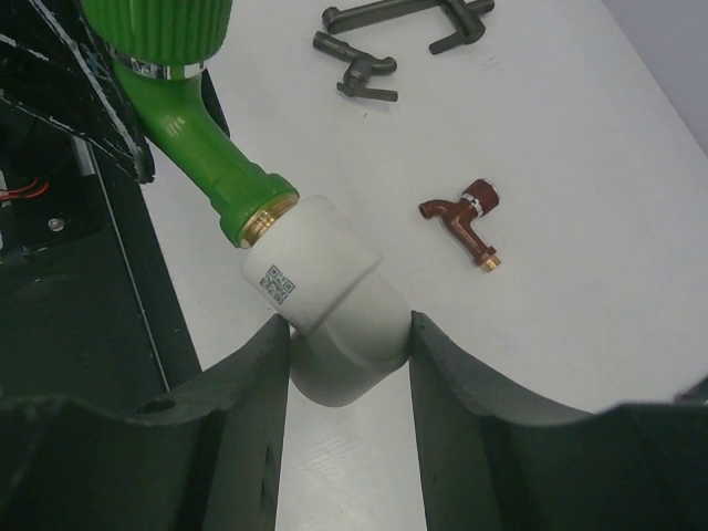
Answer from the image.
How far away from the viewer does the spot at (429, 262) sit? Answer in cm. 48.1 centimeters
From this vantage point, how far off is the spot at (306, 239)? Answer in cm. 12.6 centimeters
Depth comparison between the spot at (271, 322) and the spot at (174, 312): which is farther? the spot at (174, 312)
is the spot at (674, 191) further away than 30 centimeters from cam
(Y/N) Y
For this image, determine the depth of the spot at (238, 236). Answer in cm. 13.2 centimeters
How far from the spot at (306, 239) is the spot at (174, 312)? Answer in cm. 35.0 centimeters
